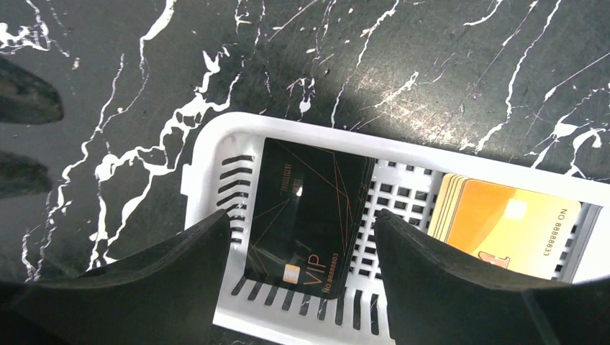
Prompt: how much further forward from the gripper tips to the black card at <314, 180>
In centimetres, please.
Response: Ignoring sideways offset, the black card at <314, 180> is ahead of the fingertips along the tool axis by 2.2 centimetres.

